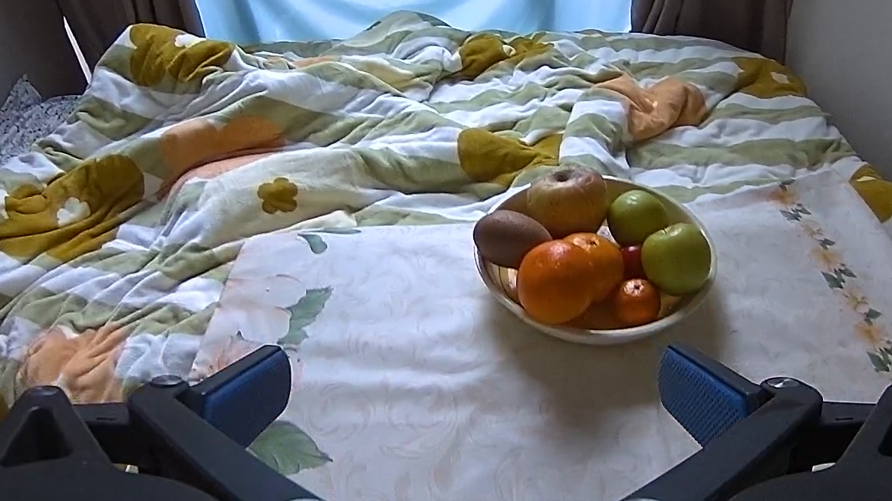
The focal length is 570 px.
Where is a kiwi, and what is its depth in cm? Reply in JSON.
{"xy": [505, 235], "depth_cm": 41.9}
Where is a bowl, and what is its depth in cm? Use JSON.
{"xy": [587, 335], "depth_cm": 37.8}
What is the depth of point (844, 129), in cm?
113.3
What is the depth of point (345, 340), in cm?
42.4
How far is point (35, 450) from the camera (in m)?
0.071
